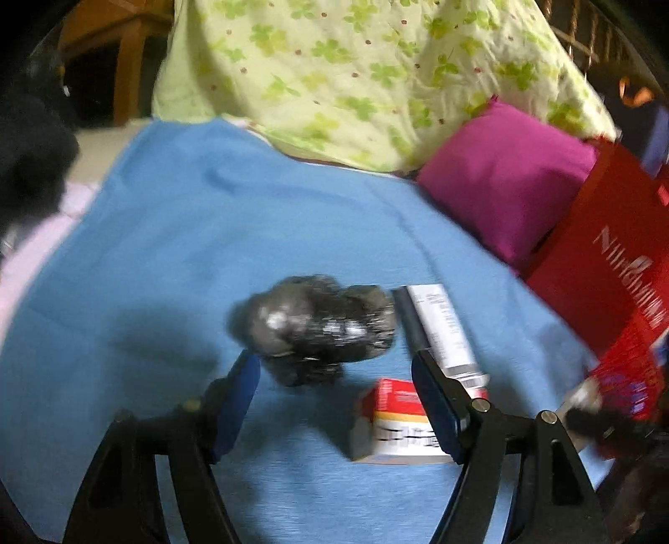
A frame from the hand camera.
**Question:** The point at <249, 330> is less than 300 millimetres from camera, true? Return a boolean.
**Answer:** true

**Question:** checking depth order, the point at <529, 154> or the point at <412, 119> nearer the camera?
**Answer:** Pretty sure it's the point at <529, 154>.

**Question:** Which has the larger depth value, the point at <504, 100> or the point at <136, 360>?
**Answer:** My answer is the point at <504, 100>.

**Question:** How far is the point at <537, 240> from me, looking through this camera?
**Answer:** Estimated at 350 millimetres.

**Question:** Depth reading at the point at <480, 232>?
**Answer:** Estimated at 431 millimetres.

